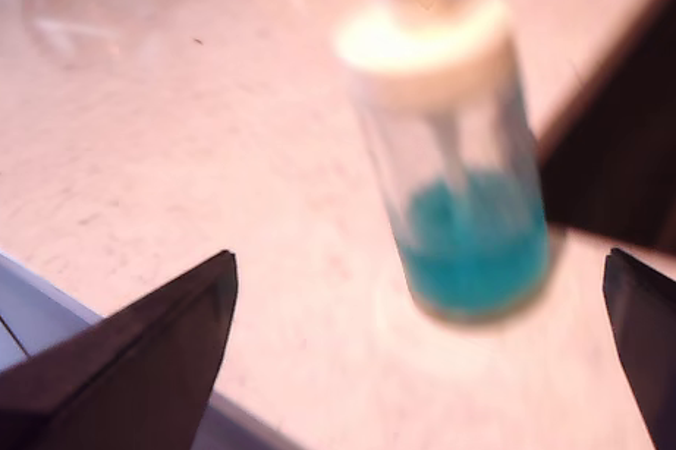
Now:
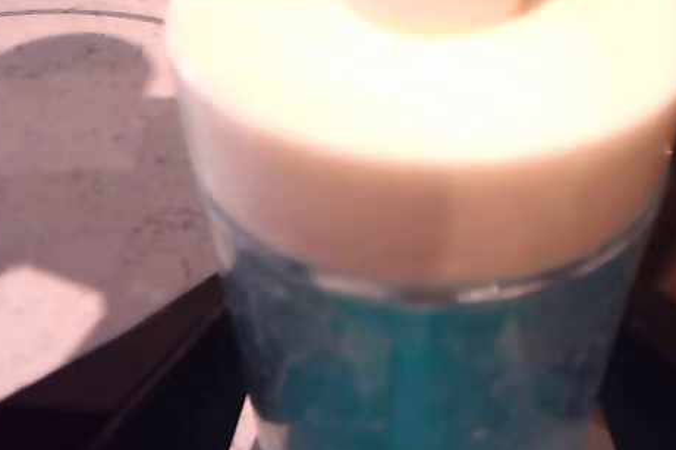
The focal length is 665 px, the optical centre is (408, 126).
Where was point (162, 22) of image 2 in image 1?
[271, 102]
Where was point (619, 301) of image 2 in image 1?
on the gripper
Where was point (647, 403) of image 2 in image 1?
on the gripper
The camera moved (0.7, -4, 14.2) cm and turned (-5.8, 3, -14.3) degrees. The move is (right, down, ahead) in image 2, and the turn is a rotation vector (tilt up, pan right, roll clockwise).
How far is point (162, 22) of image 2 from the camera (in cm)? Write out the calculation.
Same point in image 1: (271, 102)
Lens distortion: small
With the camera's turn undone = (271, 102) rotated by (5.8, -3, 14.3) degrees = (252, -4)
Parallax in x = 252 - 162 = 90 px
Pixels from centre = 252 - 408 = -156 px
Depth = (focal length * move right - pixels from centre * move ahead) / parallax = (665 * 0.7 - (-156) * 14.2) / 90 = (465.5 - (-2215.2)) / 90 = 2680.7 / 90 = 29.8 cm
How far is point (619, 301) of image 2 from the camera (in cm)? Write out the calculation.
Same point in image 1: it moves with the camera, so can't triangulate
Depth by eye: about 8.6 cm
